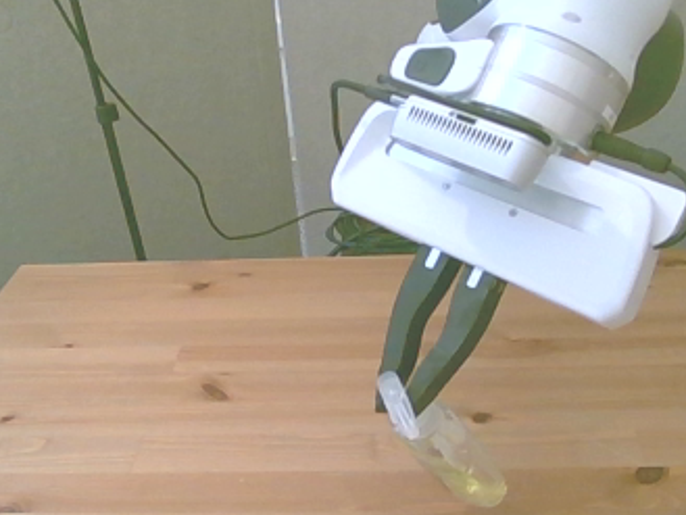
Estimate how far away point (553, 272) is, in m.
0.431
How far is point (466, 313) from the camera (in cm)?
46.4
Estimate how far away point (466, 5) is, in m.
0.499
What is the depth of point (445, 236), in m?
0.465
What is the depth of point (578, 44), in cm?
42.8
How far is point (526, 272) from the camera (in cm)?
43.8
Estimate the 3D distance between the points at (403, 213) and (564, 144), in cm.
9.9
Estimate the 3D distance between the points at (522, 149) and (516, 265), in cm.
6.3
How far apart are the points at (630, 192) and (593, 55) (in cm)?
7.6
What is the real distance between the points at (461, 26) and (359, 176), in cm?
11.7
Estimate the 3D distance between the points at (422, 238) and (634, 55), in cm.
15.3
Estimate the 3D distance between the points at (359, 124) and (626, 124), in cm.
19.0
